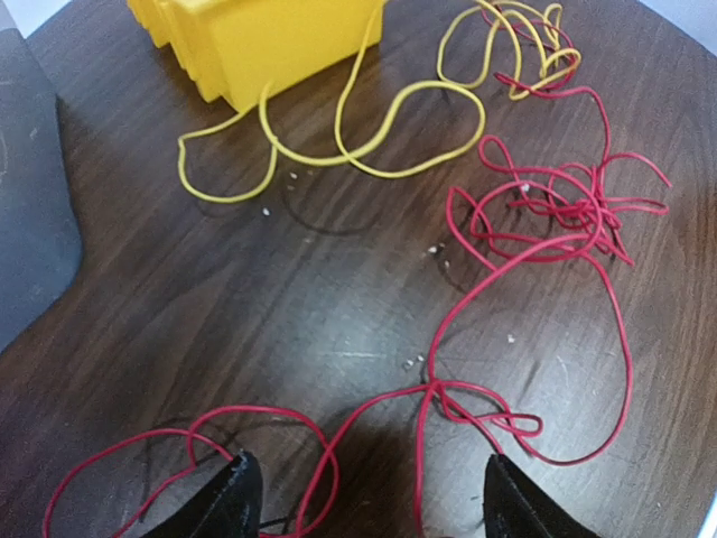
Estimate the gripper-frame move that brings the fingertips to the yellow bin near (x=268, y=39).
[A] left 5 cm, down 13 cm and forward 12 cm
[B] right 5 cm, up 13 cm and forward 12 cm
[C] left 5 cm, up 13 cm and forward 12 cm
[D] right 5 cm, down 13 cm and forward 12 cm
C
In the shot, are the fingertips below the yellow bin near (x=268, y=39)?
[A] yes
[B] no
A
